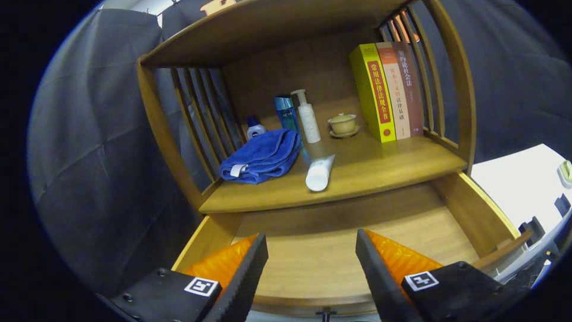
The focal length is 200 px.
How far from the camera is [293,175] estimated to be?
0.451 m

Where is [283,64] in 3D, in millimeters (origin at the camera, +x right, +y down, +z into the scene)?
(-18, -365, 572)

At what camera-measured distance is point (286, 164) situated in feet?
1.470

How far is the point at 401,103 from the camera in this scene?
0.390 metres

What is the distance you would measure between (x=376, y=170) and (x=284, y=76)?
1.485ft

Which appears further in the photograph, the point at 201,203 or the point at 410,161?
the point at 201,203

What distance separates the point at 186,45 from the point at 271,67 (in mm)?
314

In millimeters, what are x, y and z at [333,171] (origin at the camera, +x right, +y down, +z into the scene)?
(103, 26, 414)

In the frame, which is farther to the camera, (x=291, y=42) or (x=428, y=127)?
(x=291, y=42)

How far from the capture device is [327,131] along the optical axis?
64.5 centimetres

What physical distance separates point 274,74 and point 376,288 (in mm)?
665

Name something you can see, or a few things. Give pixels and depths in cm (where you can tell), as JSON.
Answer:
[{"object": "small blue-capped bottle", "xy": [255, 127], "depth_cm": 64.6}, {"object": "pulled-out drawer", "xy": [334, 241]}, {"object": "white pump bottle", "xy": [307, 115], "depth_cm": 58.5}, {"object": "blue bottle", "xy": [285, 111], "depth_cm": 57.0}, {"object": "folded blue towel", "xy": [260, 157], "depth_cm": 45.2}, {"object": "white tube", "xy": [319, 172], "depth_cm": 35.1}]

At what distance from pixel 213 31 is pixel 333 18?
0.314 m

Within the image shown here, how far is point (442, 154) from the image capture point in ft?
1.057

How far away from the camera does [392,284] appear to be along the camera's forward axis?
66 millimetres

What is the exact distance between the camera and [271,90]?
620mm

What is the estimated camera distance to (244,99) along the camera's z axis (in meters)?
0.652

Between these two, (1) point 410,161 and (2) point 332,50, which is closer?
(1) point 410,161
